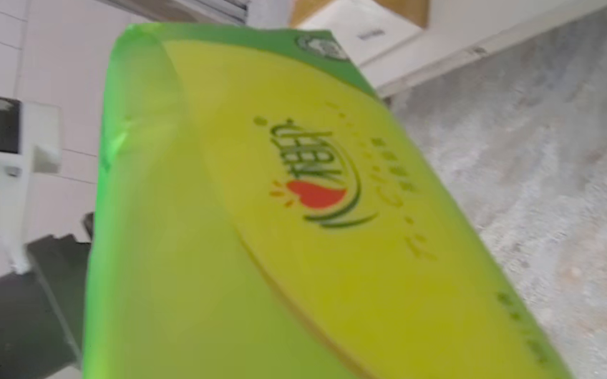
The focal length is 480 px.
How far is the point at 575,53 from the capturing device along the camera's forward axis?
13.57 inches

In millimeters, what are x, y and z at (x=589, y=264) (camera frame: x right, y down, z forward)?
(181, 47, 307)

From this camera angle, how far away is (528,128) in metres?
0.362

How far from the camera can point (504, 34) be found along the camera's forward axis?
31.8 cm

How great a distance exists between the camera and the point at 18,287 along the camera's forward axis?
251mm

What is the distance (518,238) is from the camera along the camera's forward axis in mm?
350

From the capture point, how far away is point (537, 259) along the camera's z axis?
0.334 m

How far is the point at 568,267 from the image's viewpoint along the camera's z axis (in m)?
0.317

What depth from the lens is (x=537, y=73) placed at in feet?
1.201

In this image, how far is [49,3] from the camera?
71.8 cm

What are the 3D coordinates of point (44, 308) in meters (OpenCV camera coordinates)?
(-0.138, 0.060, 0.247)
